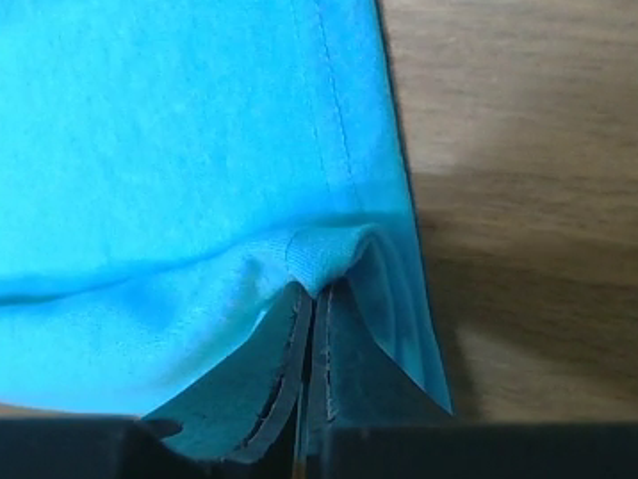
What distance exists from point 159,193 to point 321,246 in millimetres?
59

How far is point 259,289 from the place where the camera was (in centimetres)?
16.8

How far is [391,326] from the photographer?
0.15 metres

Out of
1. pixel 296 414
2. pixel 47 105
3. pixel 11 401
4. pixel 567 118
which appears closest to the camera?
pixel 296 414

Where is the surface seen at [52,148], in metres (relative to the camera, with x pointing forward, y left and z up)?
(0.203, 0.076, 0.026)

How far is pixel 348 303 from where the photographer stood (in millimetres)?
127

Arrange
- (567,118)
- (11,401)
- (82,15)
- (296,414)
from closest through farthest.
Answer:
1. (296,414)
2. (567,118)
3. (82,15)
4. (11,401)

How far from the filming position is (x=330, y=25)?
137mm

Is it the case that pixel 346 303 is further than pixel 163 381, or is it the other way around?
pixel 163 381

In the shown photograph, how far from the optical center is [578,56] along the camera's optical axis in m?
0.12

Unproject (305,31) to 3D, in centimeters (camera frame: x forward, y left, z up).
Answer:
(14.1, 0.3, 4.2)

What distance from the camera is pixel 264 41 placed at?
14.8cm

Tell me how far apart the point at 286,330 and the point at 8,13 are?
0.441 feet

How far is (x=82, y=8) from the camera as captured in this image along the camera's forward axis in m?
0.17

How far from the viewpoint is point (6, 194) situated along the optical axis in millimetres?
226

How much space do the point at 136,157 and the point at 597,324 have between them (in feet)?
0.39

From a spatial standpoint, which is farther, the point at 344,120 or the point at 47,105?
the point at 47,105

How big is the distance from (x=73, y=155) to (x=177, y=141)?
0.04 m

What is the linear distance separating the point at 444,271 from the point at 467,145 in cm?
2.8

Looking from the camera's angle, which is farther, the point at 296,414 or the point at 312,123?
the point at 312,123

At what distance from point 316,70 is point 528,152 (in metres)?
0.05

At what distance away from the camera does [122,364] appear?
209 millimetres

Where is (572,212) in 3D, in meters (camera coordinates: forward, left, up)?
(0.127, -0.046, 0.005)
